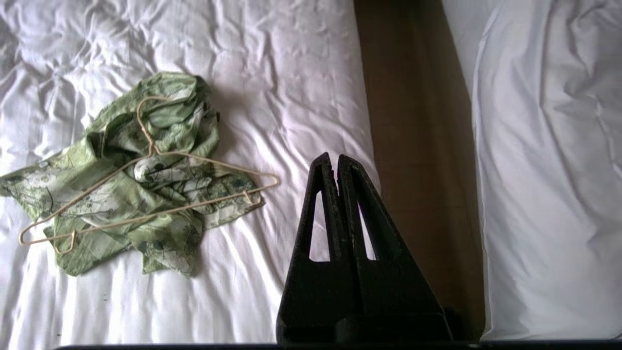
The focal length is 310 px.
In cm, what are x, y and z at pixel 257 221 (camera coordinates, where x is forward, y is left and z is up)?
(57.9, 10.1, -8.5)

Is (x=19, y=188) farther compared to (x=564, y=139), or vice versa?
(x=564, y=139)

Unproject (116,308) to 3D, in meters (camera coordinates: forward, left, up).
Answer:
(0.495, 0.312, -0.212)

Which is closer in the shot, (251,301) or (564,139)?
(251,301)

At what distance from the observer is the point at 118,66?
61.9 cm

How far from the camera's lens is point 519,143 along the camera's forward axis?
34.29 inches

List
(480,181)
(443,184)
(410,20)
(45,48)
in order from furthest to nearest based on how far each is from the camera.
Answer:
(410,20) > (443,184) > (480,181) > (45,48)

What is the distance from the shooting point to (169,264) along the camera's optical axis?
1.678 feet

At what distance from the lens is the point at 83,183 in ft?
1.620

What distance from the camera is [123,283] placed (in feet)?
1.664

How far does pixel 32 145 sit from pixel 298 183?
471 mm

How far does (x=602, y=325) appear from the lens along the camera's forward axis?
28.98 inches

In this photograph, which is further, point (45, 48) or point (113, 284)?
point (45, 48)

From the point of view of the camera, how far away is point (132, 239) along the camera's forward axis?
505mm

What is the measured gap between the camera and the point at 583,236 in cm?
77.1

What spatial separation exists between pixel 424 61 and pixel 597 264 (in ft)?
3.825

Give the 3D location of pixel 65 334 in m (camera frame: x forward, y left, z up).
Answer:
(0.470, 0.374, -0.241)

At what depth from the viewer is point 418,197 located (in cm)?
138.7

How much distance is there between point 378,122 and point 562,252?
0.890 metres

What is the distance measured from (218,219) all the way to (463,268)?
44.67 inches

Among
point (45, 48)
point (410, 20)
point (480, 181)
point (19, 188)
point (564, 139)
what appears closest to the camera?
point (19, 188)

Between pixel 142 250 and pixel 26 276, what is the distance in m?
0.175

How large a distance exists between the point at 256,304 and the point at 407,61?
1492 mm
